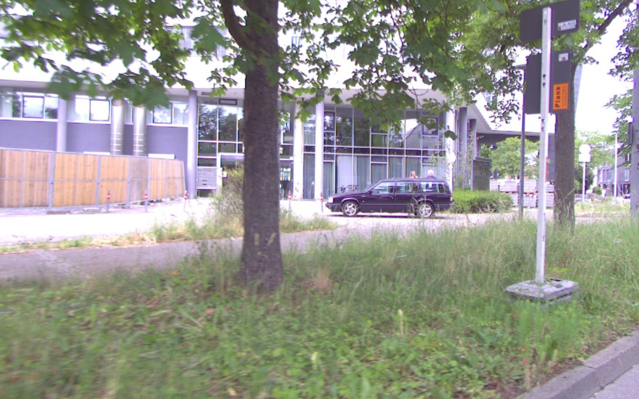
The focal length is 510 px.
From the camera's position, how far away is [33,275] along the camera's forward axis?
6.35 m

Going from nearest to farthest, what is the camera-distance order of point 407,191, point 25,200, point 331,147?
1. point 25,200
2. point 407,191
3. point 331,147

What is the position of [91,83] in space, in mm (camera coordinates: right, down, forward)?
(-1209, -592, 2641)

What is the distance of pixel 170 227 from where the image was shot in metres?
10.4

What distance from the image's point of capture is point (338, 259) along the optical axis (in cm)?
690

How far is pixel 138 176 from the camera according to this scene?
22.5 m

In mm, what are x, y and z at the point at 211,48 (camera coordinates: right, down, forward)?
(-680, -913, 3142)

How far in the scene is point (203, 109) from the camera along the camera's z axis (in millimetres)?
35755

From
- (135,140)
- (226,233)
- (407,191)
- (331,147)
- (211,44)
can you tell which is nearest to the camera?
(211,44)

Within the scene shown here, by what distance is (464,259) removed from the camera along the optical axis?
6652 mm

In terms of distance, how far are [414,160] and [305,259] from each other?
29712 millimetres

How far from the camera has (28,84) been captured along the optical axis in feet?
95.1

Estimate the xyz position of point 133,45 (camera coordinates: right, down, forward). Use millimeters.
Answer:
(-1029, -820, 2750)

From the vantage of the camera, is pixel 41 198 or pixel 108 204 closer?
pixel 41 198

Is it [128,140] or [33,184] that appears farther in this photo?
[128,140]

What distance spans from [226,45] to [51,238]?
9.49 metres

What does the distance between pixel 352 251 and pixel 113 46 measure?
5.40 metres

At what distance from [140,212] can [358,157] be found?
57.9ft

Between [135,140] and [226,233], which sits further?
[135,140]

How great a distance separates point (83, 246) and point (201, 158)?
1226 inches

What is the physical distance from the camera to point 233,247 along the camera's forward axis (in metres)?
5.23

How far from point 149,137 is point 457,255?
2767 centimetres

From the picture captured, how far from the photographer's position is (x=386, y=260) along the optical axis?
6949 millimetres
